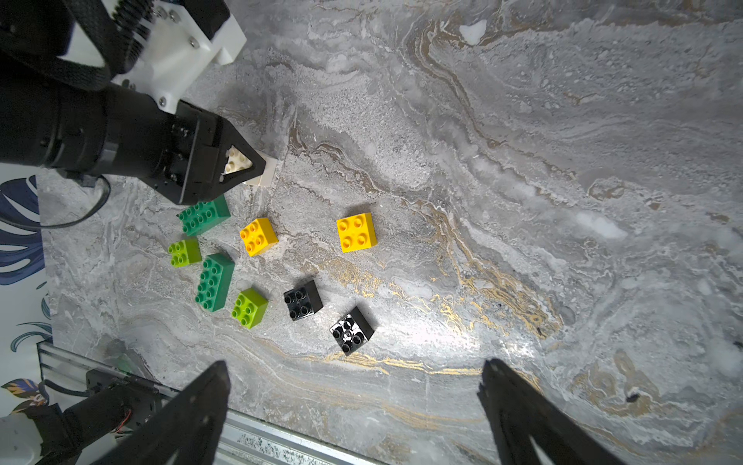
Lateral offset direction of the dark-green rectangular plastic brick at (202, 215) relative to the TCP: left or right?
Left.
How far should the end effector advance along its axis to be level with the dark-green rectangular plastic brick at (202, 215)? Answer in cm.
That'd be 23.5 centimetres.
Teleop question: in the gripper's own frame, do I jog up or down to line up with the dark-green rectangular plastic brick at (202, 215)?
Move down.
